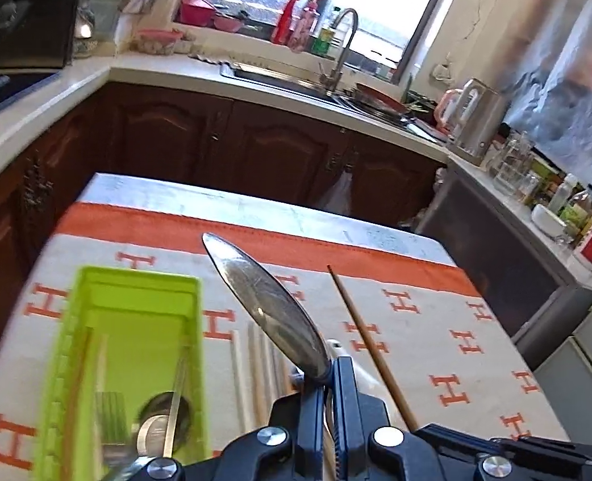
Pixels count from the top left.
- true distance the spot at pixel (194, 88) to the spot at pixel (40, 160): 46.4 centimetres
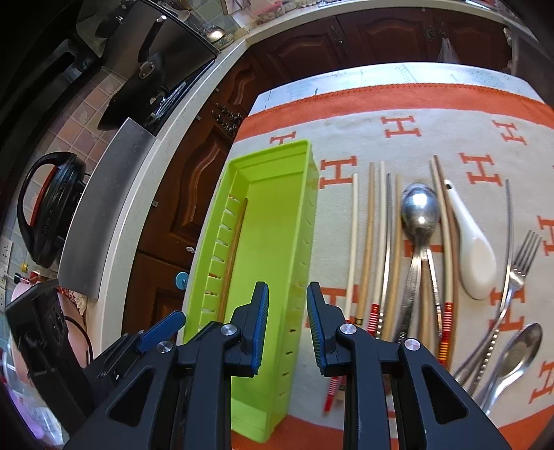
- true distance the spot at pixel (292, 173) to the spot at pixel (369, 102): 17.2 centimetres
